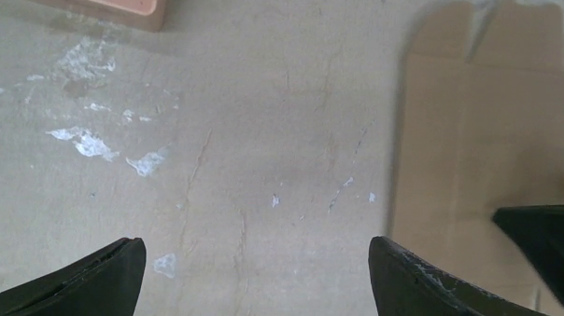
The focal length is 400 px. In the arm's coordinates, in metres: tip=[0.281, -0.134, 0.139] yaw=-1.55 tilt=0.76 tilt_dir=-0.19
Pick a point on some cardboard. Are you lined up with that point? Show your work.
Cardboard: pixel (527, 120)
Going straight down, the gripper lands at: (227, 198)
Error right in the picture ≈ 0.230 m
Error up in the picture ≈ 0.056 m
Picture right, in the arm's axes = (cos(yaw), sin(yaw)) = (cos(-1.55), sin(-1.55)) = (0.021, -1.000)
Picture up, in the arm's axes = (-sin(yaw), cos(yaw)) = (1.000, 0.021)
Move = error right * picture right + error up * picture up = 0.230 * (0.021, -1.000) + 0.056 * (1.000, 0.021) = (0.061, -0.229) m
Target = tip + move = (0.281, -0.134) + (0.061, -0.229) = (0.342, -0.363) m
Distance to move = sqrt(0.061^2 + (-0.229)^2) = 0.237 m
Lined up (within 0.02 m)? 0.237 >= 0.02, so no
